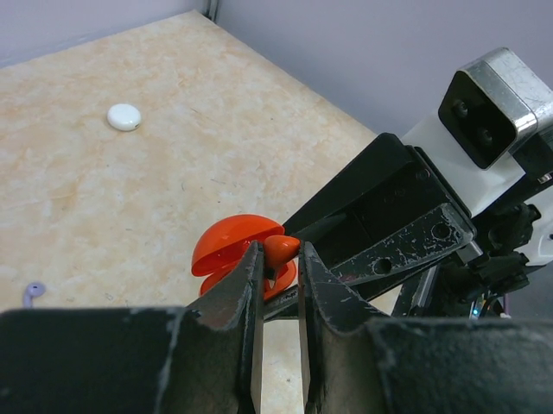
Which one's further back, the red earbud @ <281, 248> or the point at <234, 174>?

The more distant is the point at <234, 174>.

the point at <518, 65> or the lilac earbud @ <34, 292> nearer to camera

Pretty sure it's the point at <518, 65>.

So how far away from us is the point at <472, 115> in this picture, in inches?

Its depth is about 6.0 in.

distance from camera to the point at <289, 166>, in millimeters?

Looks like 602 mm.

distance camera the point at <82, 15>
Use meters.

Somewhere near 0.586 m.

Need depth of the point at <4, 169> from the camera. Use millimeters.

Maybe 428 mm.

